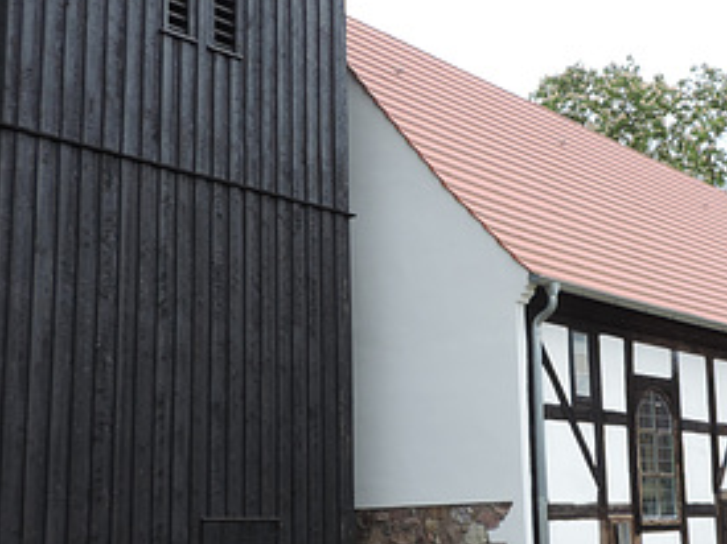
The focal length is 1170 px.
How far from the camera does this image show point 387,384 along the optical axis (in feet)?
46.0

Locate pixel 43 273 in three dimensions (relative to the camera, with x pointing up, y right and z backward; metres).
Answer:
(-0.01, -2.89, -11.03)

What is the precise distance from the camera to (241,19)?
525 inches

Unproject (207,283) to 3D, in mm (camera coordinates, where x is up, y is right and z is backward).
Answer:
(-123, -1598, -12382)

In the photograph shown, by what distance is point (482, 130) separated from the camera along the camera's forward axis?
55.5 feet

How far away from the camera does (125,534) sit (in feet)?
36.5

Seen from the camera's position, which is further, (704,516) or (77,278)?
(704,516)

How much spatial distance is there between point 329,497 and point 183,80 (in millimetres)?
4809

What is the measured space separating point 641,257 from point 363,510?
17.8 ft

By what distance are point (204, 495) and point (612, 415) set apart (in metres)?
5.09

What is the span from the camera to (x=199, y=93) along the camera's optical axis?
1273cm

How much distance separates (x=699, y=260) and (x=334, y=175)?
23.4 feet

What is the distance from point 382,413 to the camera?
14.0m

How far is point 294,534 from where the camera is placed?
12659 millimetres

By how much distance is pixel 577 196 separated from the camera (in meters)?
17.1

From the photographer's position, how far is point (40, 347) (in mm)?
10865

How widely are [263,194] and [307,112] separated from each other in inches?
53.3

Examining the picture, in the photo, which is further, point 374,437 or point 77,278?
point 374,437

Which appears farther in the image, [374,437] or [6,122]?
[374,437]

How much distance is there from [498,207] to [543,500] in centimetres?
369

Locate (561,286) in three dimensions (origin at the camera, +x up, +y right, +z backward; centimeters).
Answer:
(-16, 217, -1264)
